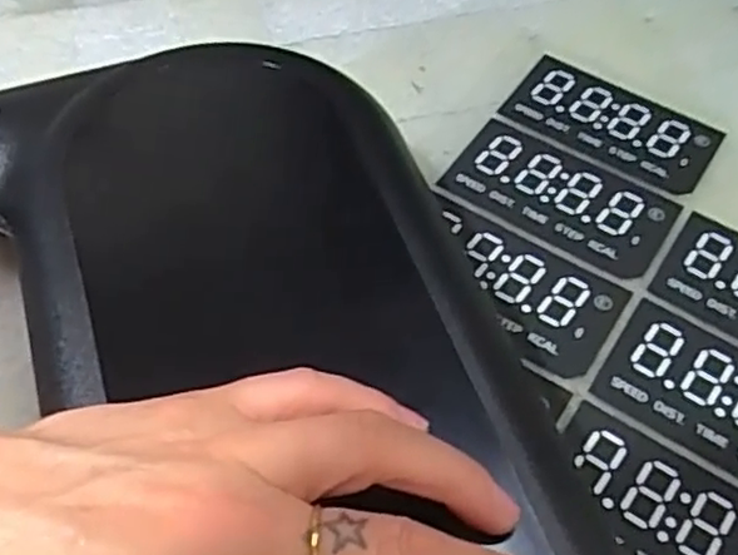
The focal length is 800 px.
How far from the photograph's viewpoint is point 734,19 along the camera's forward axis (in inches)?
16.40

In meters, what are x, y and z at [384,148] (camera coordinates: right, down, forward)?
(0.005, -0.045, 0.281)

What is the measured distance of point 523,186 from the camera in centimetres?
34.3

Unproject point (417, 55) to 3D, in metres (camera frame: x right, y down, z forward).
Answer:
(0.024, -0.108, 0.391)

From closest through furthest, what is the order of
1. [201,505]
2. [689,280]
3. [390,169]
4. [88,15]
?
[201,505] < [390,169] < [689,280] < [88,15]

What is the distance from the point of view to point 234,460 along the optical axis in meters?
0.182

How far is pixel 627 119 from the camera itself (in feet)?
1.200

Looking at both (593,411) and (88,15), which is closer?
(593,411)

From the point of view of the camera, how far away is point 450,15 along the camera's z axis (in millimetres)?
410

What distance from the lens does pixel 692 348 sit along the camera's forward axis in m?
0.296

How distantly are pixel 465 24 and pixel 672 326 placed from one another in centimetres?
19.1

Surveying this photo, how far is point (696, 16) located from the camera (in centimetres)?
41.5

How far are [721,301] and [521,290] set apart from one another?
3.03 inches

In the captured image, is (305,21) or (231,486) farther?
(305,21)

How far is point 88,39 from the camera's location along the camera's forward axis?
39.0 cm

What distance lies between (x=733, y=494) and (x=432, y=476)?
133 millimetres

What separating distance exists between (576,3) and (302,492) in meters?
0.330

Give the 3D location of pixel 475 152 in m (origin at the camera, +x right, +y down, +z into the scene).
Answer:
(0.047, -0.055, 0.351)

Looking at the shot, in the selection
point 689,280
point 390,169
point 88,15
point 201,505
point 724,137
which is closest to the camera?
point 201,505

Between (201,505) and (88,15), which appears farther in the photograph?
(88,15)

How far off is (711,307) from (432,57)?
176mm

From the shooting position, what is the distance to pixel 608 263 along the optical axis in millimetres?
320

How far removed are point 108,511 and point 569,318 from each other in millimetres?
191
